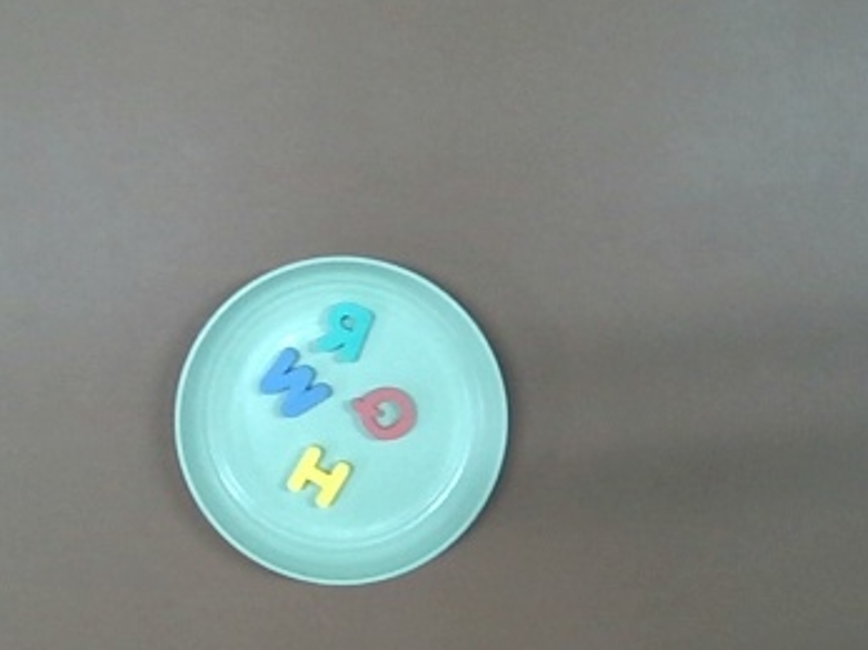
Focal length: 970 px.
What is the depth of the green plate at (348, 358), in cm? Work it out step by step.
Real size ≈ 20.0 cm
Opposite edges: (176, 421), (506, 421)
Size in the image = 506 − 176 = 330 px
Distance from the camera = focal length × real size ÷ size in the image = 970 × 20.0 ÷ 330 = 58.8 cm
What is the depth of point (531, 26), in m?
0.58
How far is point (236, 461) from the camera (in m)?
0.61
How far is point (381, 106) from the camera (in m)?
0.59
